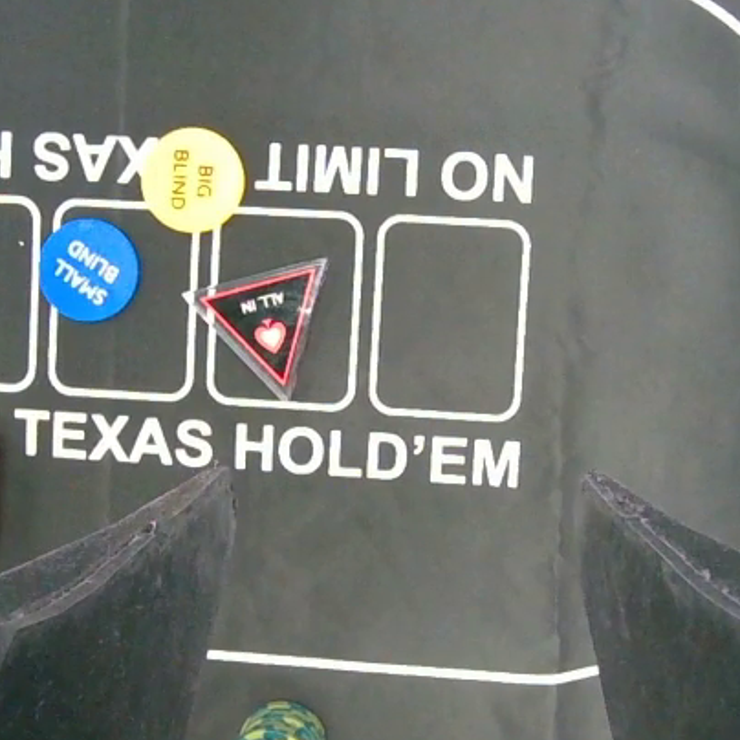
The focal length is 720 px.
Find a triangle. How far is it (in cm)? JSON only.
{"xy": [262, 312], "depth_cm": 33.9}
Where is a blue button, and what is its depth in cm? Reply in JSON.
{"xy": [87, 259], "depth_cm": 34.3}
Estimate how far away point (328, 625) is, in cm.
35.2
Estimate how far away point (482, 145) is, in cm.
33.7
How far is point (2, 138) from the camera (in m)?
0.345
